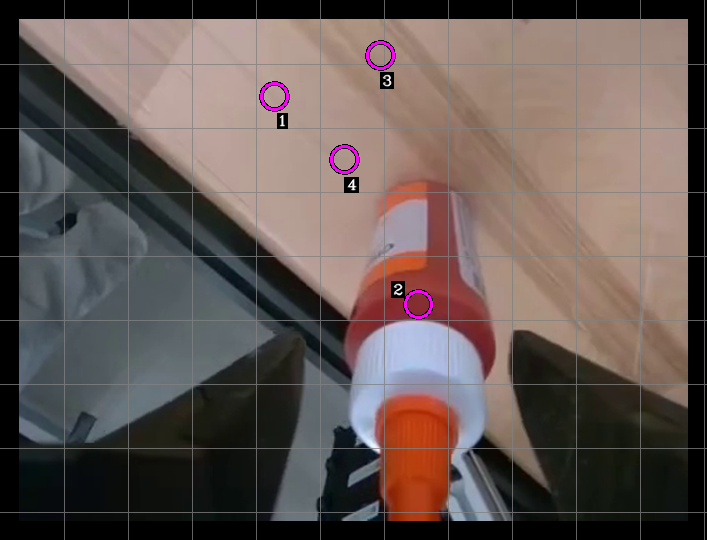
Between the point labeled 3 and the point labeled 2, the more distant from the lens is the point labeled 3.
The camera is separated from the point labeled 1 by 153 millimeters.
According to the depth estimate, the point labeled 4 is 159 millimeters from the camera.
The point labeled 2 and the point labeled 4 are 86 millimeters apart.
